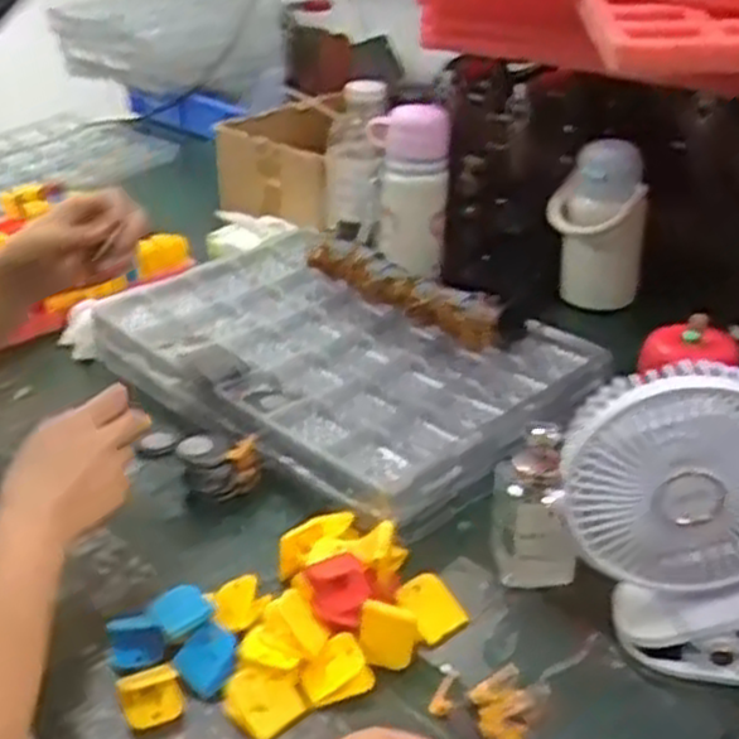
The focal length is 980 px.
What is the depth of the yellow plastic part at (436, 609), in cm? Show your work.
Opposite edges: (410, 579), (450, 635)
Physical size ≈ 4.8 cm
Size in pixels = √((450 − 410)² + (635 − 579)²) = 69 px
Depth = focal length × physical size ÷ size in pixels = 980 × 4.8 ÷ 69 = 68.2 cm
